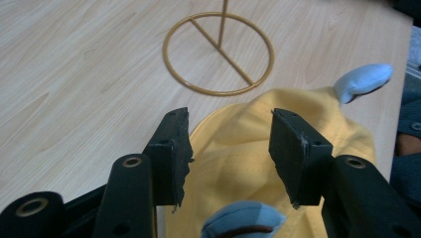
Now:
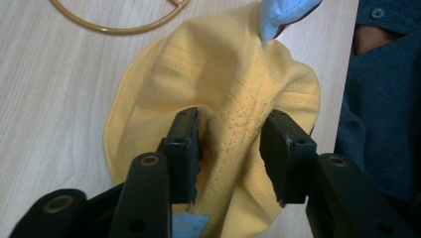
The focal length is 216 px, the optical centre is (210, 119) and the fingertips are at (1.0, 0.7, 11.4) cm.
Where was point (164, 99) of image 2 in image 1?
[245, 136]
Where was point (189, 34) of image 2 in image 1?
[275, 96]
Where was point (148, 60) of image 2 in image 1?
[225, 114]
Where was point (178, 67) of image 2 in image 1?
[263, 116]
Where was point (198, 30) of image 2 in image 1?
[284, 93]
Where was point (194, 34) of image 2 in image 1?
[280, 96]
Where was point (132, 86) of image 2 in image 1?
[208, 130]
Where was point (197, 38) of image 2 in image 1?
[282, 99]
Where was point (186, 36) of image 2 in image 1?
[272, 97]
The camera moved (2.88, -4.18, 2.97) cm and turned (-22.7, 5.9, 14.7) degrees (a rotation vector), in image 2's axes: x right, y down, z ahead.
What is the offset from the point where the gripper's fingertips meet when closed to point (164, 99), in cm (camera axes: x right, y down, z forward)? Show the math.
In image 1: (245, 136)
Lens distortion: small
Corrected for the turn = (245, 136) rotated by (22.7, -5.9, -14.7) degrees = (216, 42)
Disparity in y = 42 - 99 = -57 px
Pixels from centre = 42 - 119 = -77 px
Depth = (focal length · move down - pixels from centre · move ahead) / disparity = (216 · (-4.18) - (-77) · 2.97) / (-57) = (-902.88 - (-228.69)) / (-57) = -674.19 / (-57) = 11.8 cm
Right of the camera = (x - centre x) · depth / focal length = (164 - 210) · 11.8 / 216 = -2.5 cm
Down from the camera = (y - centre y) · depth / focal length = (99 - 119) · 11.8 / 216 = -1.1 cm
Offset = (right, down, depth) - fingertips = (-2.5, -1.1, 11.8) - (1.0, 0.7, 11.4) = (-3.5, -1.8, 0.4) cm
Is that point where the fingertips would close? maybe
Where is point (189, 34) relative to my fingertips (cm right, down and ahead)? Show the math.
In image 1: (275, 96)
Lens distortion: small
Corrected for the turn = (275, 96) rotated by (22.7, -5.9, -14.7) degrees = (238, -13)
Disparity in x = 238 - 189 = 49 px
Pixels from centre = 238 - 210 = 28 px
Depth = (focal length · move right - pixels from centre · move ahead) / disparity = (216 · 2.88 - 28 · 2.97) / 49 = (622.08 - 83.16) / 49 = 538.92 / 49 = 11.0 cm
Right of the camera = (x - centre x) · depth / focal length = (189 - 210) · 11.0 / 216 = -1.1 cm
Down from the camera = (y - centre y) · depth / focal length = (34 - 119) · 11.0 / 216 = -4.3 cm
Offset = (right, down, depth) - fingertips = (-1.1, -4.3, 11.0) - (1.0, 0.7, 11.4) = (-2.1, -5.0, -0.4) cm
Is that point where the fingertips would close? no
